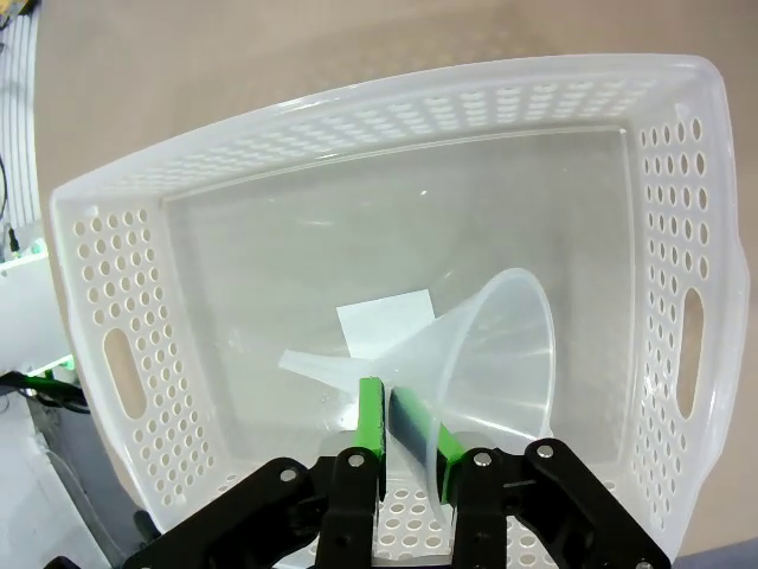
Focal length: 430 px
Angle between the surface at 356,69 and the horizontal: 0°
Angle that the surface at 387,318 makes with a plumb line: 89°
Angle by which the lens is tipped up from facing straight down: 21°
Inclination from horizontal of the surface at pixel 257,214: 0°
